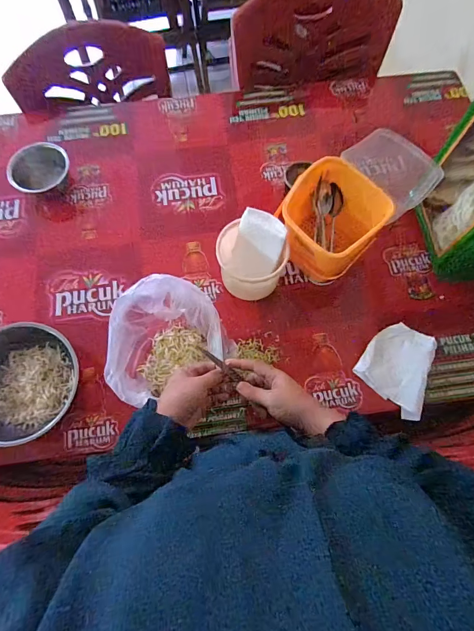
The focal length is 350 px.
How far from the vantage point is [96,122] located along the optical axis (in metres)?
0.823

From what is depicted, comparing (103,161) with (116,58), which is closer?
(103,161)

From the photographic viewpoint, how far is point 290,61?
858mm

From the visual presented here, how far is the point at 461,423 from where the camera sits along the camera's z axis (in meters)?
0.563

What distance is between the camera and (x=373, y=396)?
0.612 meters

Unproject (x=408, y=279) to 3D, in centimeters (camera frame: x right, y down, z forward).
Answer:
(34.5, -7.3, 69.6)

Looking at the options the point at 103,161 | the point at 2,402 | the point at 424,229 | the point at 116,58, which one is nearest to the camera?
the point at 2,402

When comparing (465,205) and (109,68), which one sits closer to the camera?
(465,205)

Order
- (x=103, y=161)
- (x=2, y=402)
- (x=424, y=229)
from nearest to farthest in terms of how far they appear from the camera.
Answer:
(x=2, y=402)
(x=424, y=229)
(x=103, y=161)

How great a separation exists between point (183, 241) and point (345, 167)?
344 mm

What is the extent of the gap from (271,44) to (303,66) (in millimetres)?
93

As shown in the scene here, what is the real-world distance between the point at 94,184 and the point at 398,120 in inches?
30.10

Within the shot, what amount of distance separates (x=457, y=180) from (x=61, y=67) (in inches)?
37.19

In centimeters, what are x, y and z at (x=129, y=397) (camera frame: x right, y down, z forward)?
(-17.2, 13.3, 55.2)

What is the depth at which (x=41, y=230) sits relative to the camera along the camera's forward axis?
0.745 m

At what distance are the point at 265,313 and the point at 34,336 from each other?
0.430 meters

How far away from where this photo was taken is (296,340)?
0.656 metres

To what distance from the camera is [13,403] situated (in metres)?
0.598

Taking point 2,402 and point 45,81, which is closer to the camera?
point 2,402

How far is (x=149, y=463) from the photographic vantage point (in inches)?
15.14

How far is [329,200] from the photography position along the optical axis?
65.5cm

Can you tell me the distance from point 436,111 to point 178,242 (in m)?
0.718

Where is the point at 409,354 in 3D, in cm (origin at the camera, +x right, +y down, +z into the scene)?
(30.8, 7.0, 61.9)
